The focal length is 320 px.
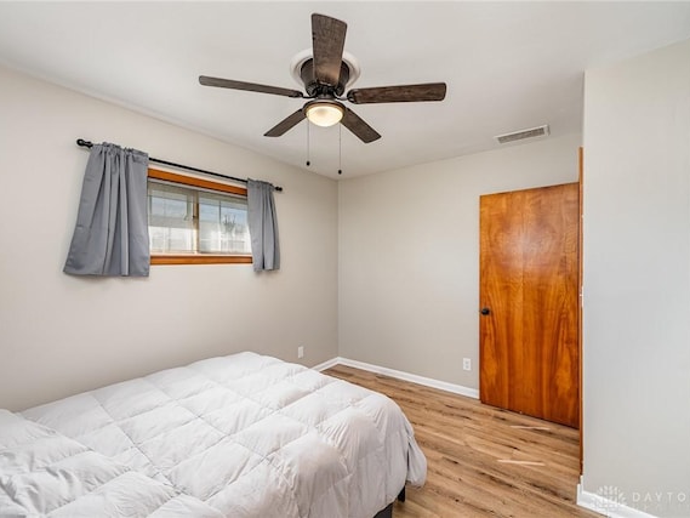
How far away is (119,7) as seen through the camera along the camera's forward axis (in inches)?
57.6

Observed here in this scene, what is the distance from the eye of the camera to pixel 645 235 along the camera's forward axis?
178 cm

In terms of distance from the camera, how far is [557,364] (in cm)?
291

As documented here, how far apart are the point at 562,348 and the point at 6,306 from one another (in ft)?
13.4

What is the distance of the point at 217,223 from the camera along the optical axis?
3086 mm

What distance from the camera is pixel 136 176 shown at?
2383 millimetres

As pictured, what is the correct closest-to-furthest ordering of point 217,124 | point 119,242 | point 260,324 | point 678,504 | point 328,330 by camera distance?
1. point 678,504
2. point 119,242
3. point 217,124
4. point 260,324
5. point 328,330

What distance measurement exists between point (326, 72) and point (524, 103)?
1.71m

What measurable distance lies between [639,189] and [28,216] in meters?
3.57

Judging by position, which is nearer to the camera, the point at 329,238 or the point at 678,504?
the point at 678,504

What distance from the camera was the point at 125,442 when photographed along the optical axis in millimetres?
1450

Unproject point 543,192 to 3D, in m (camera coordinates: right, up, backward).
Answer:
(1.80, 0.60, -2.97)

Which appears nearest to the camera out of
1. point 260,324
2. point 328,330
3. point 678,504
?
point 678,504

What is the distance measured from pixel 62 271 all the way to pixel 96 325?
430 millimetres

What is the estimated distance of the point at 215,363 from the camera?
2.48 m

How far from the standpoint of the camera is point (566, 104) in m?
2.41

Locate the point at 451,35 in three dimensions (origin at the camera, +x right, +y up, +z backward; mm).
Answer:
(544, 1143, -1669)

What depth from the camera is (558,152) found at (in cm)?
301

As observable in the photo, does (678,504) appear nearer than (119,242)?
Yes

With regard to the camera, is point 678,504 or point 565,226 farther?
point 565,226

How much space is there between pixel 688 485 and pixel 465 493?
3.60 feet

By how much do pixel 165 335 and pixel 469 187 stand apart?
324cm

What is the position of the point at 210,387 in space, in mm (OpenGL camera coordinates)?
(-868, -826, -2048)
